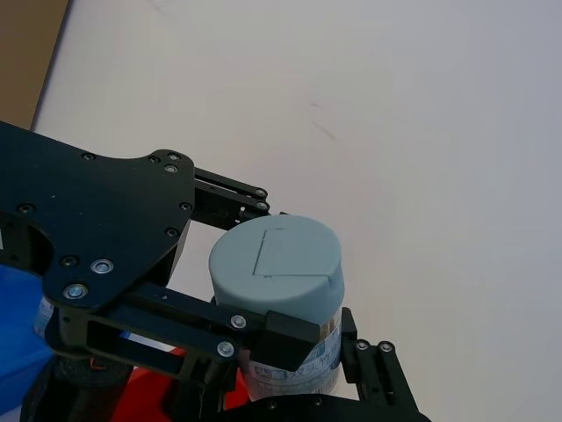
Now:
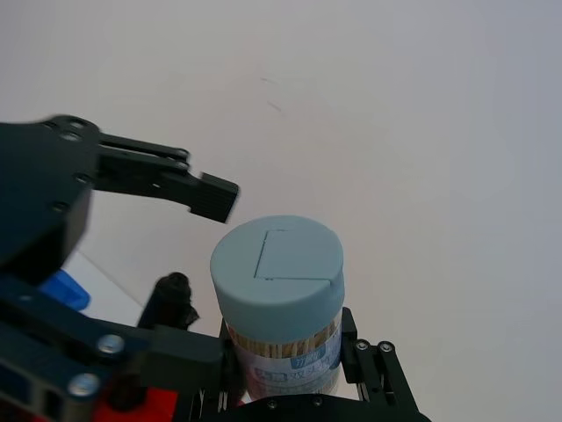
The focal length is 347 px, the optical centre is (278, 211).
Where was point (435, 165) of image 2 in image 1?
[486, 188]
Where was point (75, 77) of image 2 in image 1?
[136, 104]
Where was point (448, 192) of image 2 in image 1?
[500, 215]
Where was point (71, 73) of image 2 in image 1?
[133, 100]
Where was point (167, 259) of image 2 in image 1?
hidden
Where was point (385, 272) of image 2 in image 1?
[433, 296]
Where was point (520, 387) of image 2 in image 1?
out of view
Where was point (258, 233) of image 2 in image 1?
moved
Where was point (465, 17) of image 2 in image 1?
[518, 40]
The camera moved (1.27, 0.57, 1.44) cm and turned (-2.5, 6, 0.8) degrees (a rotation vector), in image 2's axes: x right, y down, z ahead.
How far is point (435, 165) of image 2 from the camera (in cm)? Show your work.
Match in image 1: (486, 188)
Lens distortion: small
With the camera's turn undone = (486, 188) rotated by (2.5, -6, -0.8) degrees = (440, 172)
Disparity in y = 172 - 165 = 7 px, too small to triangulate
Depth by eye: about 36.4 cm
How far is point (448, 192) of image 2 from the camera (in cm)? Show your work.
Match in image 1: (500, 215)
Lens distortion: small
With the camera's turn undone = (500, 215) rotated by (2.5, -6, -0.8) degrees = (452, 197)
Disparity in y = 197 - 192 = 5 px, too small to triangulate
Depth by eye: about 36.1 cm
